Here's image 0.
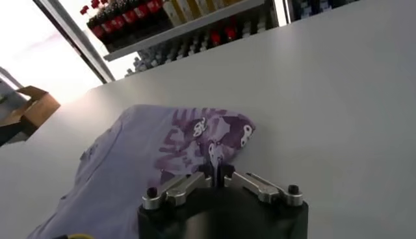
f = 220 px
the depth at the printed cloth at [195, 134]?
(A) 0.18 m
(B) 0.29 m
(B) 0.29 m
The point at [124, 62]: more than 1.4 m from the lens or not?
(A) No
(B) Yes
(B) Yes
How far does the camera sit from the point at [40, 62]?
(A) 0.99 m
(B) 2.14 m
(B) 2.14 m
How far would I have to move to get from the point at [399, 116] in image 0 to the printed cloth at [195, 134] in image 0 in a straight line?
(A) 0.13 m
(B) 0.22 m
(B) 0.22 m
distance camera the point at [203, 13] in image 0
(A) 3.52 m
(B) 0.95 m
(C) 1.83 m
(B) 0.95 m
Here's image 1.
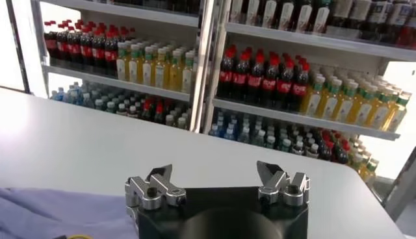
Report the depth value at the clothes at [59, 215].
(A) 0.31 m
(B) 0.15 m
(A) 0.31 m
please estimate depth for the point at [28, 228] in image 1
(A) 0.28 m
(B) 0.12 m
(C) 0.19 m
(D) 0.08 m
(A) 0.28 m
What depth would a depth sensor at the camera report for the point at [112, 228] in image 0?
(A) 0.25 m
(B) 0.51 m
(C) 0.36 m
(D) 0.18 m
(A) 0.25 m
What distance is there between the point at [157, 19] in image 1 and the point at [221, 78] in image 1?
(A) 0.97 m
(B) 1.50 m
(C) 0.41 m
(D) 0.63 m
(C) 0.41 m
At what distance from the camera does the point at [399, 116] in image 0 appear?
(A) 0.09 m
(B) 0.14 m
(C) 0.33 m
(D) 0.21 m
(D) 0.21 m
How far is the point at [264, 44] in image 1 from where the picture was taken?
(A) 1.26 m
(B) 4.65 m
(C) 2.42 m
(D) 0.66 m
(A) 1.26 m
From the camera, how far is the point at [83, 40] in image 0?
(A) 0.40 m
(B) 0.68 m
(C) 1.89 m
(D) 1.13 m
(C) 1.89 m
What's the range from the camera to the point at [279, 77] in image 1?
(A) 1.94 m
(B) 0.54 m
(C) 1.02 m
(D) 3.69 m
(C) 1.02 m
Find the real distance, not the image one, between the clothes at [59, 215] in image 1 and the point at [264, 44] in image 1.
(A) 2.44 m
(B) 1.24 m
(B) 1.24 m
